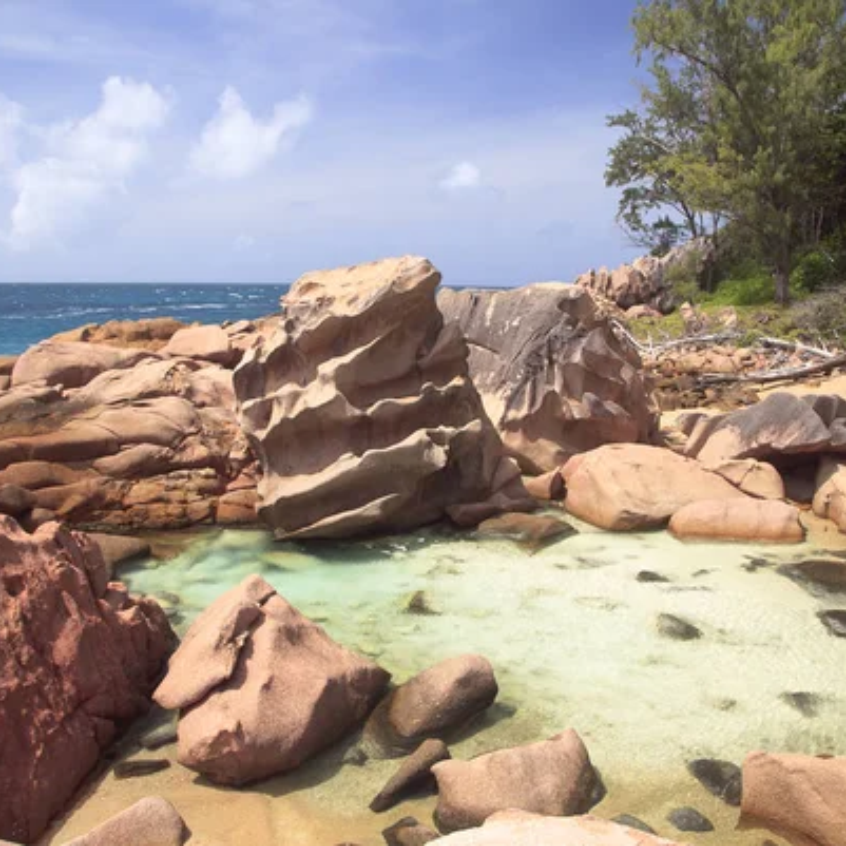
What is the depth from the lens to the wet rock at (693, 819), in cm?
472.7
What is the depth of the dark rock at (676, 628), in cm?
723.6
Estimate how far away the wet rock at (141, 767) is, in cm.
538.7
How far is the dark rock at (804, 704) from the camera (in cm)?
597.7
